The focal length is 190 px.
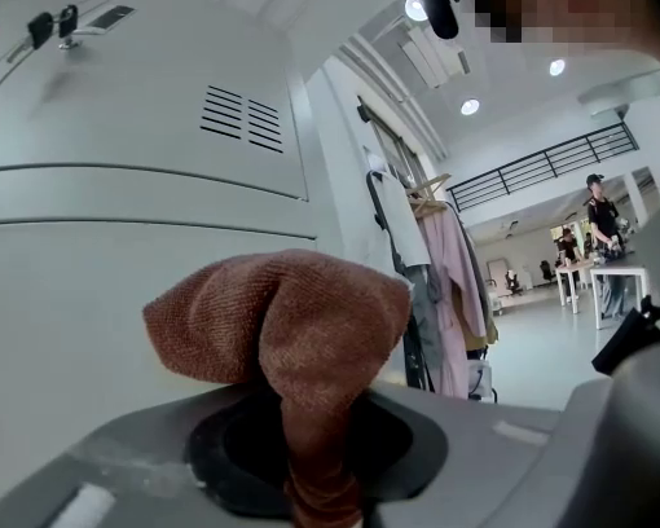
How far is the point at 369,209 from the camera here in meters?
0.741

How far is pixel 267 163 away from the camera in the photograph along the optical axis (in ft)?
0.418

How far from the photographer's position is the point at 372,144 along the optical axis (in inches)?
64.92

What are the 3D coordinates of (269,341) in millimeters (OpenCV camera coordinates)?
(-20, 27, 62)

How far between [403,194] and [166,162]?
85.3 cm

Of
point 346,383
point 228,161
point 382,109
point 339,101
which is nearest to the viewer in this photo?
point 346,383

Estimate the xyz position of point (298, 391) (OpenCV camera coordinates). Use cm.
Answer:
(-1.0, 4.3, 5.8)

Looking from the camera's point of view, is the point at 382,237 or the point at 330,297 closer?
the point at 330,297

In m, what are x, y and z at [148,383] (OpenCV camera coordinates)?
(-0.072, 0.048, 0.050)

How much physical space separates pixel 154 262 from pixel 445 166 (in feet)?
20.127

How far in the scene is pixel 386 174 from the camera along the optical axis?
82.9 cm

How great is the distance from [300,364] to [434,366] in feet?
2.833

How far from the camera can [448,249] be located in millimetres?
717

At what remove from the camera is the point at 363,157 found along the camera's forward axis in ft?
4.456

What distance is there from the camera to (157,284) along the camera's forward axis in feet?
0.210

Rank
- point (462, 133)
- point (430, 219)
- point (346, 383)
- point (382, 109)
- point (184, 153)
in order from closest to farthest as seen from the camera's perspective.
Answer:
point (346, 383), point (184, 153), point (430, 219), point (382, 109), point (462, 133)

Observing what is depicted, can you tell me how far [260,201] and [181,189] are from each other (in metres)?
0.047

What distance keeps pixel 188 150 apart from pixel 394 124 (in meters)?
4.771

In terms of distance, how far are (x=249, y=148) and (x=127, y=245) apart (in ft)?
0.331

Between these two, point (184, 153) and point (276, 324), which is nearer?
point (276, 324)

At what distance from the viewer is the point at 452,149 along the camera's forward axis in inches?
171.05

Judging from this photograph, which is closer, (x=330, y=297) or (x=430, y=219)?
(x=330, y=297)

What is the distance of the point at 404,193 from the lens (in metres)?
0.800
